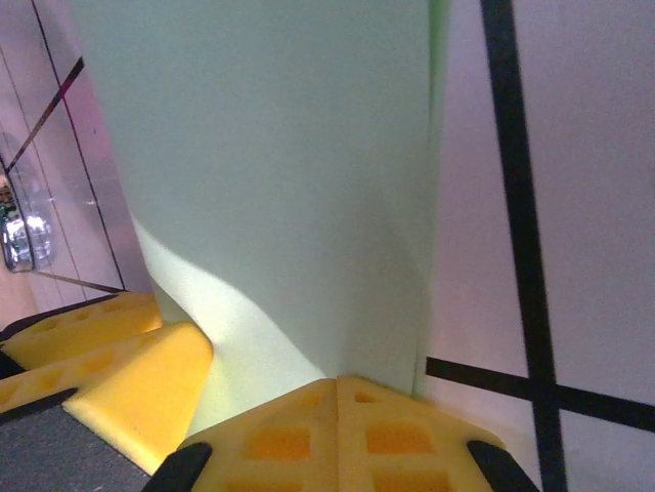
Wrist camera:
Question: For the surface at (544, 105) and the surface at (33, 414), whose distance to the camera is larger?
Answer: the surface at (33, 414)

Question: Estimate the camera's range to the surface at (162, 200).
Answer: 13.0 centimetres

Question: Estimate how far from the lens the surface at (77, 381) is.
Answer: 10.2 centimetres

